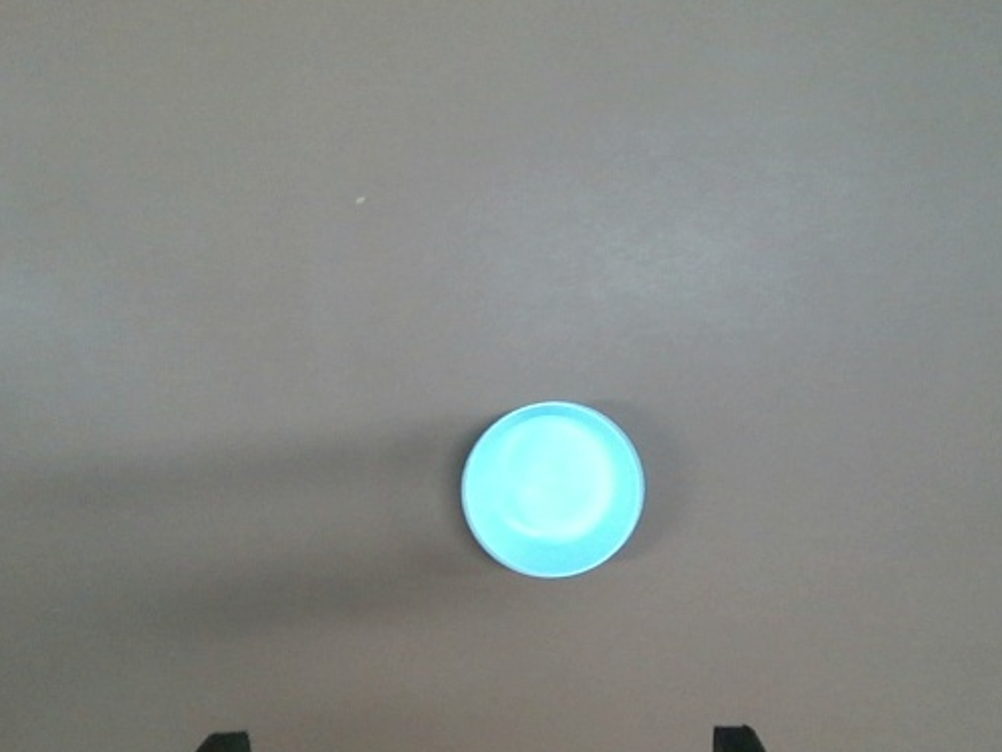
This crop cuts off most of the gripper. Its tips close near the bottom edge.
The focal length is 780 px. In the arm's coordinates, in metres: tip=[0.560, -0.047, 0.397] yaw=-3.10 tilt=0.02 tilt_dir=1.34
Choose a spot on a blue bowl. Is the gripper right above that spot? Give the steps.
Blue bowl: at (555, 470)
Where the gripper would land: (518, 466)
Error right in the picture ~ 0.027 m
Error up in the picture ~ -0.003 m
Picture right, in the arm's axes = (cos(yaw), sin(yaw)) = (cos(-3.10), sin(-3.10)) = (-0.999, -0.042)
Picture up, in the arm's axes = (-sin(yaw), cos(yaw)) = (0.042, -0.999)
Move = error right * picture right + error up * picture up = 0.027 * (-0.999, -0.042) + (-0.003) * (0.042, -0.999) = (-0.027, 0.002) m
Target = tip + move = (0.560, -0.047) + (-0.027, 0.002) = (0.533, -0.045) m
Distance to move = sqrt((-0.027)**2 + 0.002**2) = 0.027 m
Lined up (within 0.02 m)? 0.027 >= 0.02, so no
